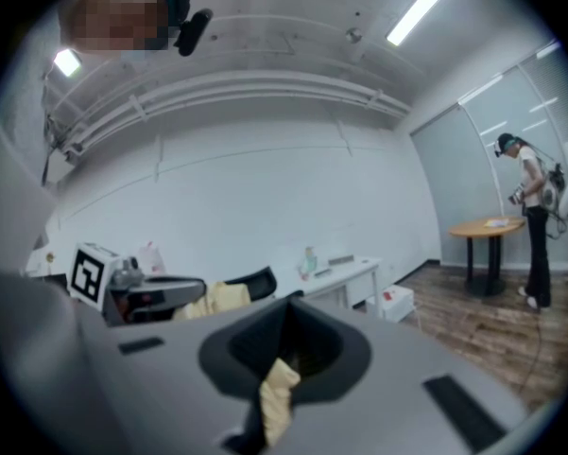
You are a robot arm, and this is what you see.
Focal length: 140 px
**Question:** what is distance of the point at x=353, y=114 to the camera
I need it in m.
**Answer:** 1.89

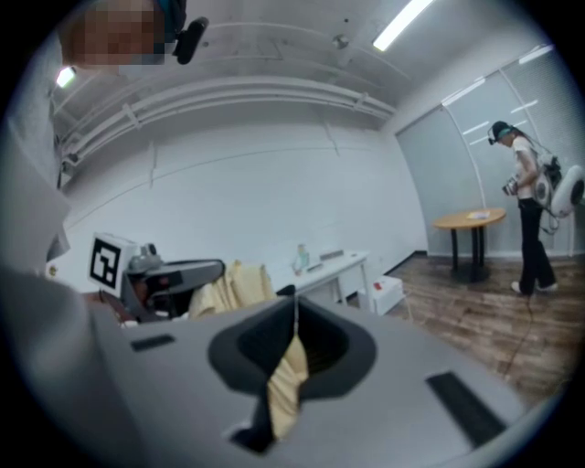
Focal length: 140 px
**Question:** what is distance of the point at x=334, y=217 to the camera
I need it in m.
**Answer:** 1.72

